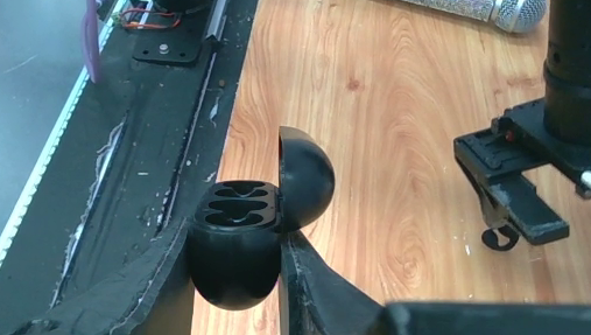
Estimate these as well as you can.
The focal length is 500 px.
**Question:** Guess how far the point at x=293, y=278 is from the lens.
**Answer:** 101 millimeters.

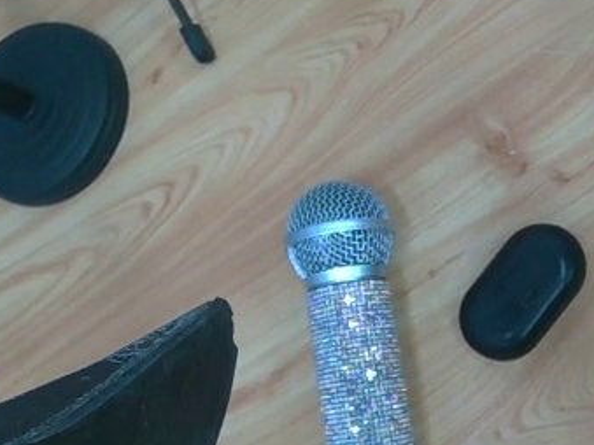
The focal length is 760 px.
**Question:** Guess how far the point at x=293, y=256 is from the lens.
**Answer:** 351 millimeters.

